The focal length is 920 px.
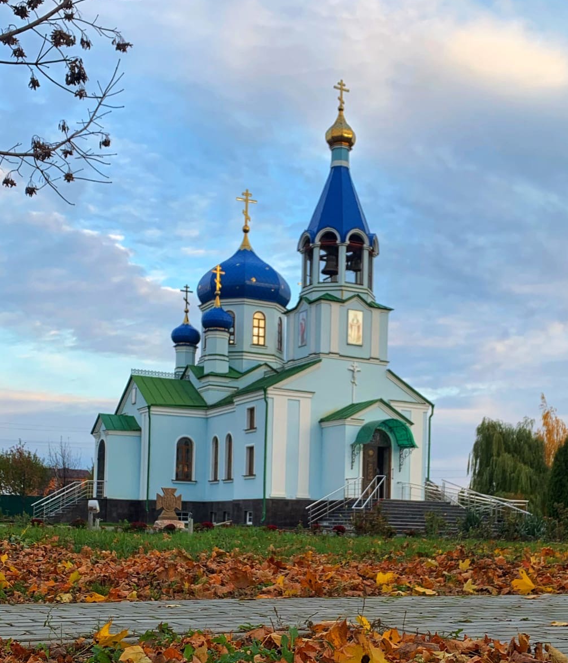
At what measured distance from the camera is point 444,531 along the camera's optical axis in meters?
26.1

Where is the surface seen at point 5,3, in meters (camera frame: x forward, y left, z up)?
(6.45, 1.89, 2.23)

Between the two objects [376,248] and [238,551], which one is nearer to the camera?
[238,551]

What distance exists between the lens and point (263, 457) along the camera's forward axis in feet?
115

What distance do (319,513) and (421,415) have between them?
704 centimetres

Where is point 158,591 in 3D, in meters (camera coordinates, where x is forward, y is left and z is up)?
(7.53, 1.03, -2.14)

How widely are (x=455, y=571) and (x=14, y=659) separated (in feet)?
21.6

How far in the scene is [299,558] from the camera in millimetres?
10783

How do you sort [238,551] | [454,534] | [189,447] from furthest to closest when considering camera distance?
[189,447] → [454,534] → [238,551]

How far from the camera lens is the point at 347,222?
121ft

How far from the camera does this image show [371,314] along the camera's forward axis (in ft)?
123

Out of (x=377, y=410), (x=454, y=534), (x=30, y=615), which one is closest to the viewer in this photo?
(x=30, y=615)

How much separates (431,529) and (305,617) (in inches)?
773

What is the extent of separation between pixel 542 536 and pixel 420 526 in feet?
23.4

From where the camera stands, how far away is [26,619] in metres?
5.75

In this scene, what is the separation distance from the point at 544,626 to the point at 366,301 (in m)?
32.0

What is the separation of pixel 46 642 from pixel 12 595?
2.73 meters

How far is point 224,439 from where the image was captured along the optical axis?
129 ft

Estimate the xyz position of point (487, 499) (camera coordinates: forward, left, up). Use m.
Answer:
(33.03, -7.41, -6.11)

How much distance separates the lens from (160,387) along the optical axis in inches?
1683

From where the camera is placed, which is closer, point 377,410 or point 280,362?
point 377,410

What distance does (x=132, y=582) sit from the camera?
816 cm
